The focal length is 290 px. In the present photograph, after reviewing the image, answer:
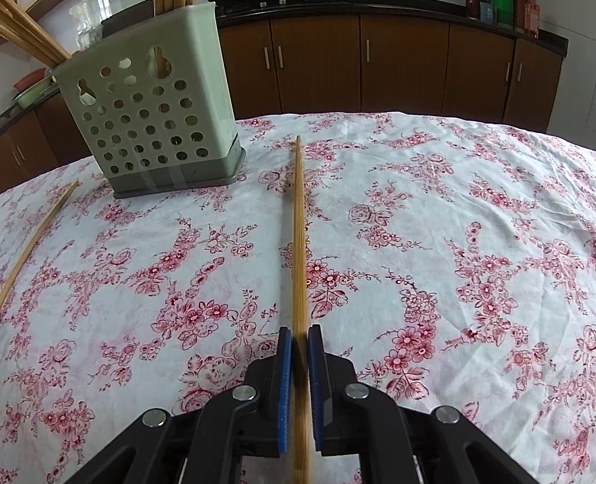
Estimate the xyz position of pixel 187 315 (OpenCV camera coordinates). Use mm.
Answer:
(-60, 39, 146)

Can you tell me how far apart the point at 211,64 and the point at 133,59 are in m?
0.06

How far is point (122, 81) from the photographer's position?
0.16 m

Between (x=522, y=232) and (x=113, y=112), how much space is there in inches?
12.63

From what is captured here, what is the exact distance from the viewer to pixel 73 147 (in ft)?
4.50

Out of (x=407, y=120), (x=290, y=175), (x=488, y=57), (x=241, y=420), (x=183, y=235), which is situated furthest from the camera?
(x=488, y=57)

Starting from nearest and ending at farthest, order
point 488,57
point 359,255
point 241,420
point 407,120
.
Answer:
point 241,420, point 359,255, point 407,120, point 488,57

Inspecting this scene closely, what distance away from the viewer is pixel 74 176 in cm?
30.8

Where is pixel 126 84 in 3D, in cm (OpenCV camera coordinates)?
(-12.2, -11.6, 16.2)

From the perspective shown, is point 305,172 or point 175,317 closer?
point 175,317

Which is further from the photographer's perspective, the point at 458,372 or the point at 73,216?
the point at 73,216

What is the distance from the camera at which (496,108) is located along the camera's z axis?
3.832 feet

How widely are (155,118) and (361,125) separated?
8.03 inches

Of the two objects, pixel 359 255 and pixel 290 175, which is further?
pixel 290 175

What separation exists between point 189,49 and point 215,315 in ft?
0.54

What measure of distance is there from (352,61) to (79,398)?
140.0 centimetres

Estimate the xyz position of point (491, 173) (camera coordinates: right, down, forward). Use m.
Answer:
(0.177, -0.066, 0.221)

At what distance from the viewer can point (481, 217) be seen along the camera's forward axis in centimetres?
18.2

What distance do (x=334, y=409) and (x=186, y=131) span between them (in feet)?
0.67

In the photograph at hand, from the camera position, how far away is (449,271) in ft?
0.49

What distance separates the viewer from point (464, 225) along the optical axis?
177 millimetres

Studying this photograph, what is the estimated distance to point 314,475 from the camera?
87 mm

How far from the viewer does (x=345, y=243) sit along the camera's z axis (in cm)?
17.4
